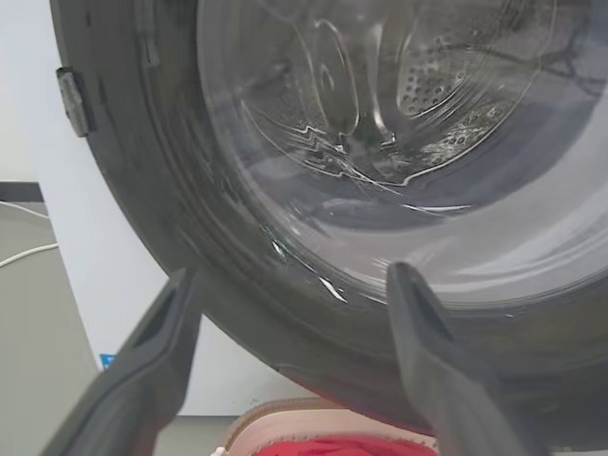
Depth to the spot at pixel (419,241), please. Answer: 44.0 centimeters
Depth to the spot at pixel (451,29), please. Answer: 36.9 centimeters
Depth to the spot at pixel (320,429), please. Answer: 47.1 centimeters
Depth to the spot at pixel (489,107), please. Answer: 40.2 centimeters
Depth to the spot at pixel (432,92), please. Answer: 40.0 centimeters
Depth to the spot at pixel (258,149), please. Answer: 39.6 centimeters
What distance separates the spot at pixel (320,429) from the spot at pixel (451,29)? Answer: 39.4 centimeters
Measure the spot at pixel (419,241) to the spot at pixel (362,54), straight line. Answer: 17.8 centimeters
